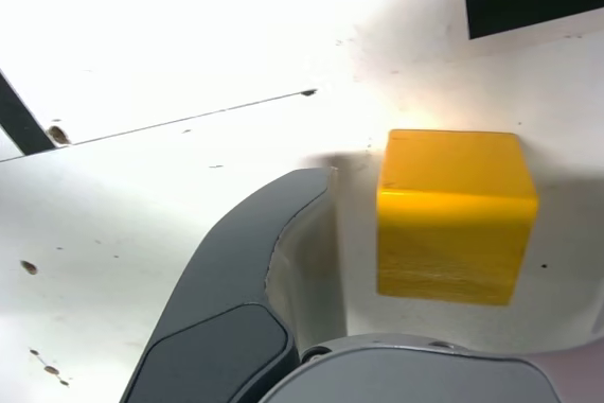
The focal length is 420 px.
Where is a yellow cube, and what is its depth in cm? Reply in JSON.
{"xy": [454, 216], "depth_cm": 11.0}
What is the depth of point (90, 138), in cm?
16.8
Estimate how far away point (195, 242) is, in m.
0.192
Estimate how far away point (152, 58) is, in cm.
14.3
